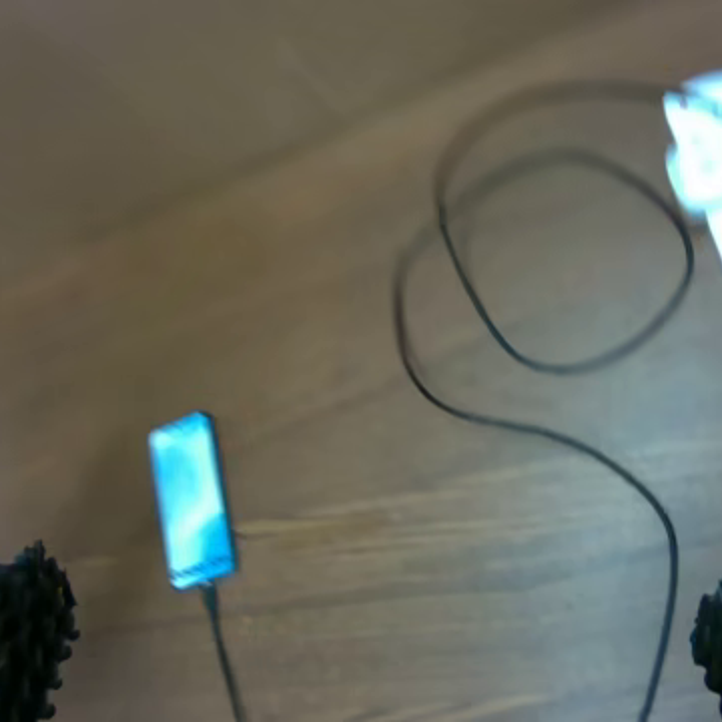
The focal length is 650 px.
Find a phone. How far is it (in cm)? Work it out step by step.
Location: (181, 448)
Edges: (178, 421), (205, 583)
Apparent size = sqrt((205 - 178)^2 + (583 - 421)^2) = 164 px
True size ≈ 16.2 cm
Distance = focal length * true size / apparent size = 650 * 16.2 / 164 = 64.2 cm
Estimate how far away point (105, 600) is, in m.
0.657
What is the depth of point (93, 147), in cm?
66.1
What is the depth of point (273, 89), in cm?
61.9
